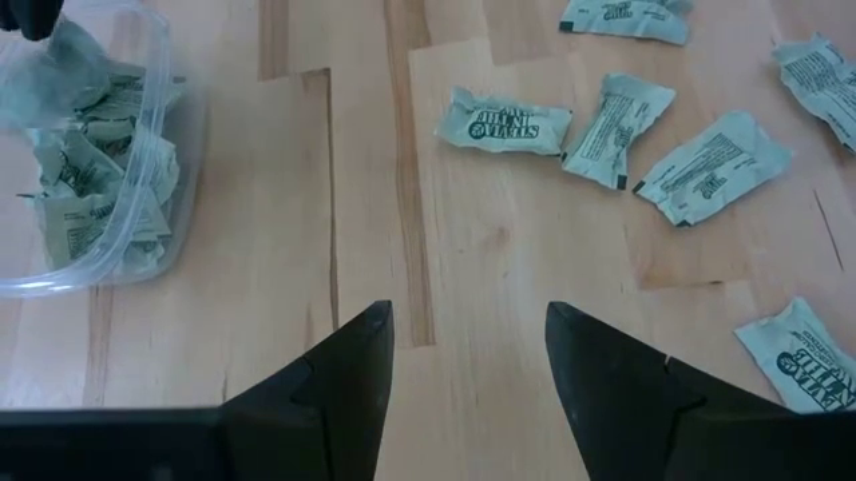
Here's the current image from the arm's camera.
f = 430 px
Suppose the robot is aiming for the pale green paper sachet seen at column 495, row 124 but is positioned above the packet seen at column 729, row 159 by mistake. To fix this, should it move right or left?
Left.
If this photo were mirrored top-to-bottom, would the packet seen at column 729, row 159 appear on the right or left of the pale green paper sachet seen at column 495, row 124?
Right.
